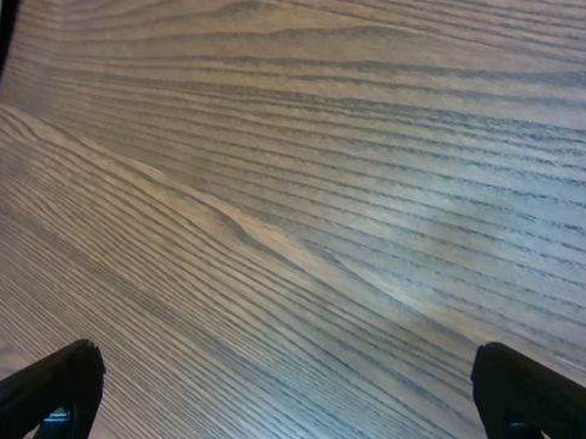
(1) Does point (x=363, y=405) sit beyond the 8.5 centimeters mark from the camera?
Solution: yes
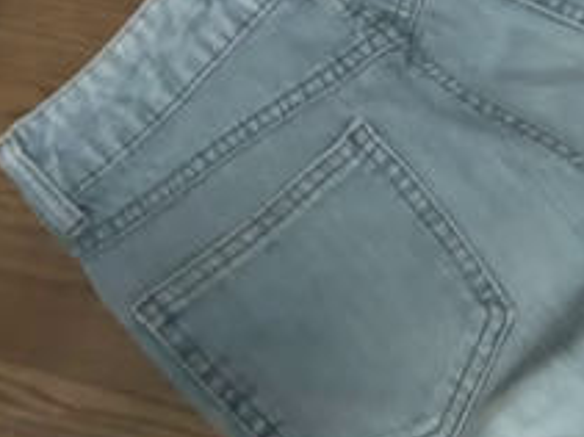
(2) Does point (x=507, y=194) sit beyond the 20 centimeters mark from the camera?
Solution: yes
